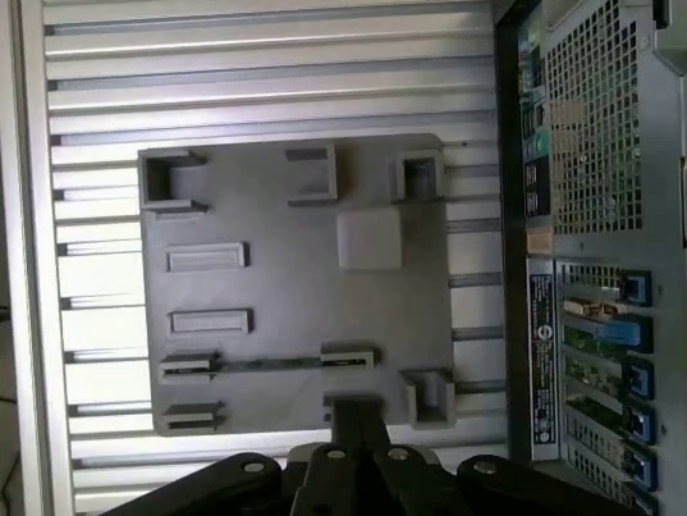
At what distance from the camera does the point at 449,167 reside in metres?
0.370

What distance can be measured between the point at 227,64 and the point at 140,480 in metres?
0.313

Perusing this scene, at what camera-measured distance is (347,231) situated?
0.222m

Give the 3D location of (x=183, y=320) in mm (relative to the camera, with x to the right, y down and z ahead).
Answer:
(-112, 44, 347)

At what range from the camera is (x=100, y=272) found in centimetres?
36.0

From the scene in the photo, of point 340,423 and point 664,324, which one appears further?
point 664,324

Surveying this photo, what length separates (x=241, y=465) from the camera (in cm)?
9.9

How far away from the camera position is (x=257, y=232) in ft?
1.166

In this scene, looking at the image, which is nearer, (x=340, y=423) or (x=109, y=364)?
(x=340, y=423)

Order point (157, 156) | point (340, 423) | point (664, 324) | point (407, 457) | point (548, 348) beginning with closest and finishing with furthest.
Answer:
1. point (407, 457)
2. point (340, 423)
3. point (664, 324)
4. point (157, 156)
5. point (548, 348)

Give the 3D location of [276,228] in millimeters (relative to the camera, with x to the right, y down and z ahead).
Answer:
(-47, -21, 356)

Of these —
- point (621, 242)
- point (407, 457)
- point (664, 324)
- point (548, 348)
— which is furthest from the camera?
point (548, 348)

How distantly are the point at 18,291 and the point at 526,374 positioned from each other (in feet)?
1.216

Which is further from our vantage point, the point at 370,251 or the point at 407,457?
the point at 370,251

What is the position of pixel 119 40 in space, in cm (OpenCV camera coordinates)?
(-16.5, -16.0, 36.2)

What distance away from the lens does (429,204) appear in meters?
0.364

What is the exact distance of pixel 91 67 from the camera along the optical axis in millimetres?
361

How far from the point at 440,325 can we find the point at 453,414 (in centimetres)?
6.4

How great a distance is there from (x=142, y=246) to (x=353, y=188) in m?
0.157

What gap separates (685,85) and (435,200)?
0.169 metres

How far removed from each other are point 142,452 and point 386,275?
0.222 m

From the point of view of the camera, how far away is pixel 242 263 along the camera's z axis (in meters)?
0.347

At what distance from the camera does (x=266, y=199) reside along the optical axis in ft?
1.168
